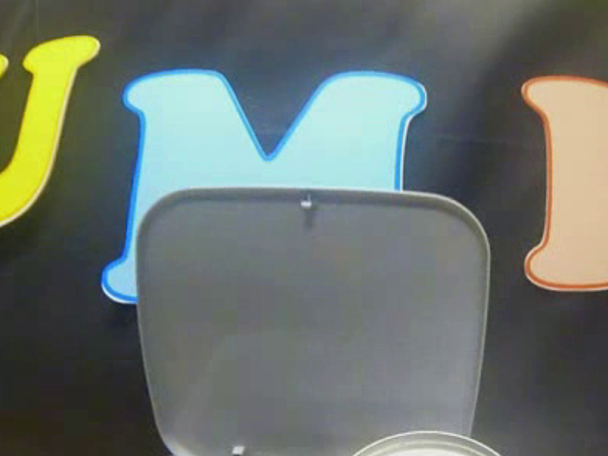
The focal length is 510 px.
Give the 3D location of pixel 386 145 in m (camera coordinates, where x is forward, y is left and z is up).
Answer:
(0.517, -0.085, 0.101)

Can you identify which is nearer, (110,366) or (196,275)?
(196,275)

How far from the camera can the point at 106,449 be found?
0.516 metres

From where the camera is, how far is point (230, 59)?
554 mm

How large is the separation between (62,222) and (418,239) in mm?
455

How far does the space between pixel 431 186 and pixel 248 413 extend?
34.5 cm

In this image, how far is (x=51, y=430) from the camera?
525mm

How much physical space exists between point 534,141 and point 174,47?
453 mm

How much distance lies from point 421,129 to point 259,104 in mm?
181

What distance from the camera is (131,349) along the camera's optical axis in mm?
520

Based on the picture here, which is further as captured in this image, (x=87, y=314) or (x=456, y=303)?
(x=87, y=314)

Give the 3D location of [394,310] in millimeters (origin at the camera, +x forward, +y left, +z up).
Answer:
(259, -48, -51)

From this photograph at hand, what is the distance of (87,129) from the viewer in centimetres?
55.5

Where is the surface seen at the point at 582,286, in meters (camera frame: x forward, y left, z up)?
(0.498, -0.318, -0.072)

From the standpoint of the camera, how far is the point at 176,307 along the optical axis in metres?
0.268

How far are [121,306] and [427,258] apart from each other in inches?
15.39

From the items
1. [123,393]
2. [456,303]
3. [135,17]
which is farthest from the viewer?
[135,17]

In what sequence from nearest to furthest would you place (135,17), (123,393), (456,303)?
(456,303) < (123,393) < (135,17)

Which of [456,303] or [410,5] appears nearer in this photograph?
[456,303]

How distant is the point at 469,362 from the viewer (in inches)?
10.19

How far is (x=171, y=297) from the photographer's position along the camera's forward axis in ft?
0.880

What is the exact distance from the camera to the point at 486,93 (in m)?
0.528

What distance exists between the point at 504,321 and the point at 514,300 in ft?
0.098
